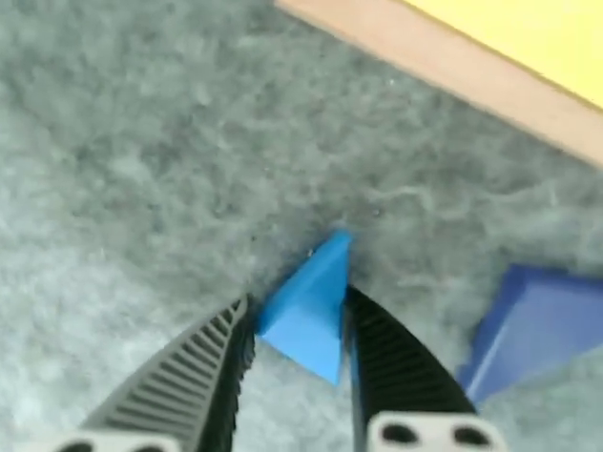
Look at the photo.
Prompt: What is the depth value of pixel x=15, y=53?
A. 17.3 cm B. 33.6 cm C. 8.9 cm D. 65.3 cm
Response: C.

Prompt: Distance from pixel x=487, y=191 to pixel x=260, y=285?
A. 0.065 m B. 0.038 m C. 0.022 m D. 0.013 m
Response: A.

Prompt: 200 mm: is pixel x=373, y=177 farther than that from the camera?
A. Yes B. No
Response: B.

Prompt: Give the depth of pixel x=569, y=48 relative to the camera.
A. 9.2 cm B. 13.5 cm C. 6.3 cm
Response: A.

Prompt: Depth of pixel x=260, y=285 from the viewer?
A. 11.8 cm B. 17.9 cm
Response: A.

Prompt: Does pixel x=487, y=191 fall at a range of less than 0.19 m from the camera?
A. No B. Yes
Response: B.

